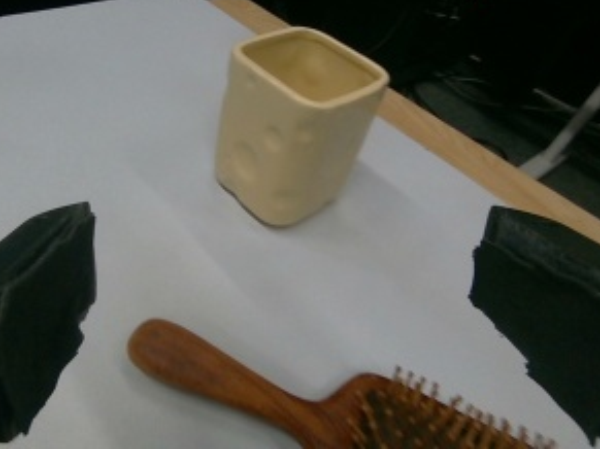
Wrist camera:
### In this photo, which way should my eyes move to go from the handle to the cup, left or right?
Right.

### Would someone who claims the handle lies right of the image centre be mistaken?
Yes.

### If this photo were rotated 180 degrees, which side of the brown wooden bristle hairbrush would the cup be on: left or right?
Right.

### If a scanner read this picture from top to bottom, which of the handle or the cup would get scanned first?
The cup.

